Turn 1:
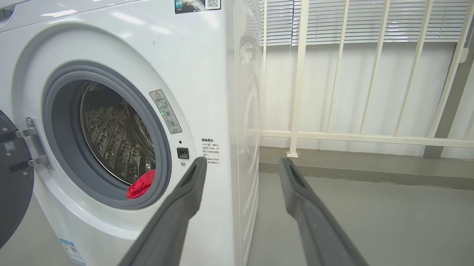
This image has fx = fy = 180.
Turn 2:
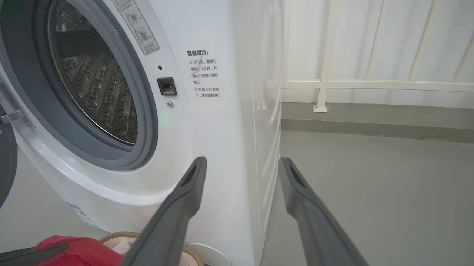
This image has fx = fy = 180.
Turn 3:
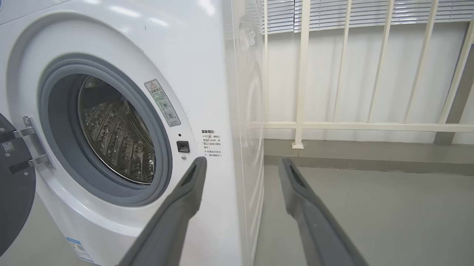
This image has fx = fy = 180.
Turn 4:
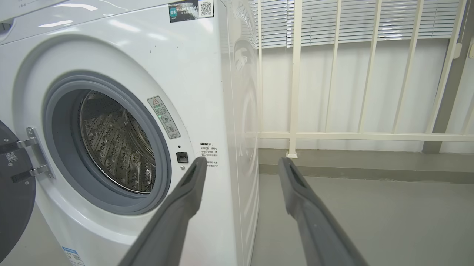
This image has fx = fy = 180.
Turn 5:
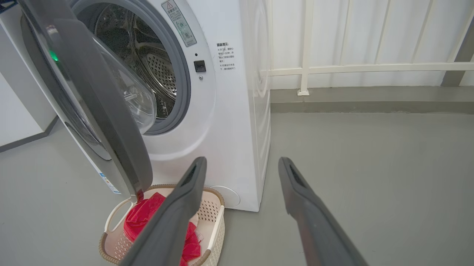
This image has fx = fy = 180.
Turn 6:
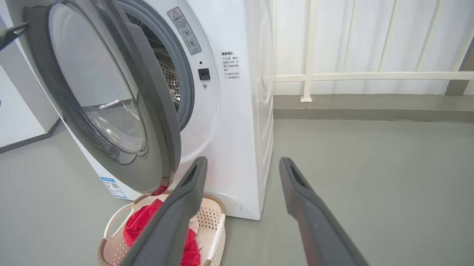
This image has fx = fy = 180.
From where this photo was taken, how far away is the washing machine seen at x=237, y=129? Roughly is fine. 41 centimetres
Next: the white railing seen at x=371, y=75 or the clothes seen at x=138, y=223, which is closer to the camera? the clothes
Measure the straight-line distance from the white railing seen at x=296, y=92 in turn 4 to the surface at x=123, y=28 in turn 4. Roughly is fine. 100 centimetres
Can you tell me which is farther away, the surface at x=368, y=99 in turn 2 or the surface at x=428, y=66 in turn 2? the surface at x=368, y=99 in turn 2
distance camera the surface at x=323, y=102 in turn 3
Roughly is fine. 119 centimetres
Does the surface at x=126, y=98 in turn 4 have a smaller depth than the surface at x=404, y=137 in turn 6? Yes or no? yes
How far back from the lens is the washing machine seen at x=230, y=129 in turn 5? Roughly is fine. 43 centimetres
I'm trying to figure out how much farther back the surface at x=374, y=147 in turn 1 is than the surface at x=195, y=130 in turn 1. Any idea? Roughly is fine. 95 centimetres
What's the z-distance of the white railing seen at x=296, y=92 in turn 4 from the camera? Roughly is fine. 110 centimetres
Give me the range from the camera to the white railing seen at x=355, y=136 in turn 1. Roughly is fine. 114 centimetres
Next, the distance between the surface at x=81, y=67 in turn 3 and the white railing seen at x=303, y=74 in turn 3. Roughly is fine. 103 centimetres
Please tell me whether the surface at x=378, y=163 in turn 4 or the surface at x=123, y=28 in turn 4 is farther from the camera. the surface at x=378, y=163 in turn 4
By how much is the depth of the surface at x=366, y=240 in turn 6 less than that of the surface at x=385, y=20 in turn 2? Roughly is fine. 33 centimetres
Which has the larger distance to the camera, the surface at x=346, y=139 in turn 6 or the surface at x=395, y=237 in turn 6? the surface at x=346, y=139 in turn 6
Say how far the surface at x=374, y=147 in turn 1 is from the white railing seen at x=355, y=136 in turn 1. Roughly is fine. 25 centimetres
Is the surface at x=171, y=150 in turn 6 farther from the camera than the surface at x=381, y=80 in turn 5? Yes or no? no
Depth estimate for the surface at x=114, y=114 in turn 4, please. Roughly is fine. 72 centimetres
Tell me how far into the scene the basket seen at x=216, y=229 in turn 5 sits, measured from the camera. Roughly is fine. 41 centimetres
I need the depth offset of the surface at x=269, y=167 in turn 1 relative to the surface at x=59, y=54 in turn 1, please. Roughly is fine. 86 centimetres
